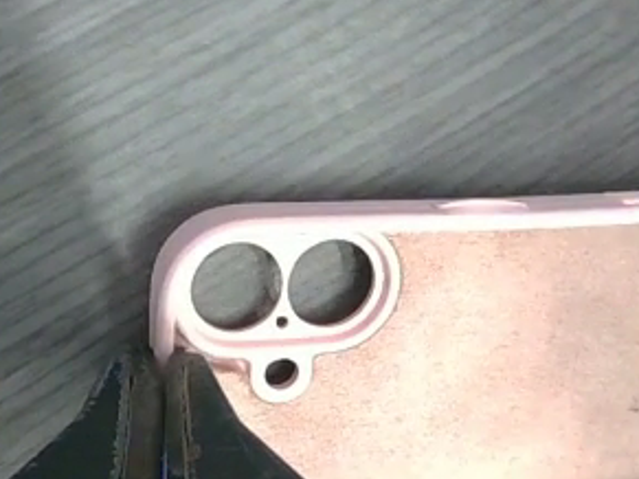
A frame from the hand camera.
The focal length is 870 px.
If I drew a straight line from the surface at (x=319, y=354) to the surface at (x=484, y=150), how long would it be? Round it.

5 centimeters

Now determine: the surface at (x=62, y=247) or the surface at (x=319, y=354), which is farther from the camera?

The surface at (x=319, y=354)

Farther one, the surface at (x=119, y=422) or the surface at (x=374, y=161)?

The surface at (x=374, y=161)

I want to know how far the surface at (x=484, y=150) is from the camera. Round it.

17 centimeters

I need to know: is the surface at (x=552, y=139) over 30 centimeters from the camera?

No

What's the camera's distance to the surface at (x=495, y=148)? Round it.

17 centimeters

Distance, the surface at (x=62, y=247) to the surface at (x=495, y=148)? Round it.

8 centimeters

